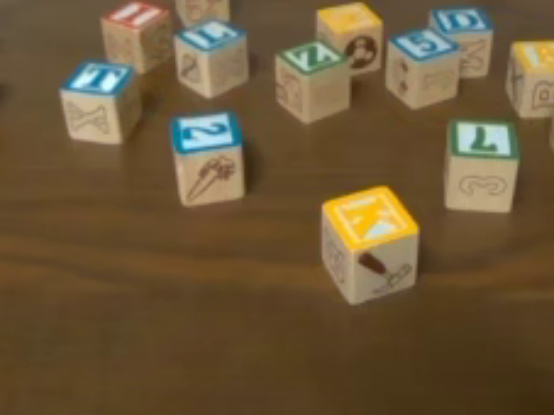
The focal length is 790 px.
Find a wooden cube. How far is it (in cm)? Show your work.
Location: (367, 220)
Edges: (356, 193), (385, 293)
Apparent size = √((385 − 356)² + (293 − 193)²) = 104 px
Physical size ≈ 4.1 cm
Distance = focal length × physical size / apparent size = 790 × 4.1 / 104 = 31.1 cm
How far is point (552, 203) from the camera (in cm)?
36.3
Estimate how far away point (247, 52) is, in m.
0.48
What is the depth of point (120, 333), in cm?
30.3
